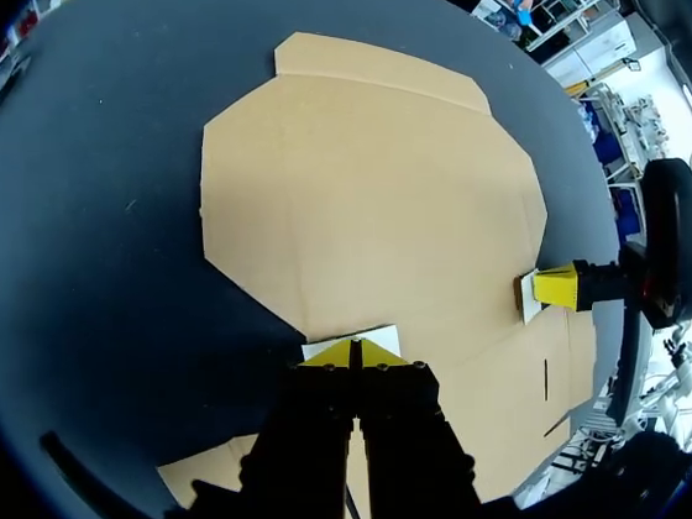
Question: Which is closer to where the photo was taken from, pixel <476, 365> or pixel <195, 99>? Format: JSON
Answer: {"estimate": "pixel <195, 99>"}

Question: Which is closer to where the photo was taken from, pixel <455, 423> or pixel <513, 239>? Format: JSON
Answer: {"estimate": "pixel <455, 423>"}

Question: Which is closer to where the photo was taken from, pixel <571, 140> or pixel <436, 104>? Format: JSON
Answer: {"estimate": "pixel <436, 104>"}

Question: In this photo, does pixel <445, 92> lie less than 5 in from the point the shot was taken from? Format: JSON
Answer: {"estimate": false}

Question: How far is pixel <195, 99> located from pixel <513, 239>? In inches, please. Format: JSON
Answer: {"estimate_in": 8.7}

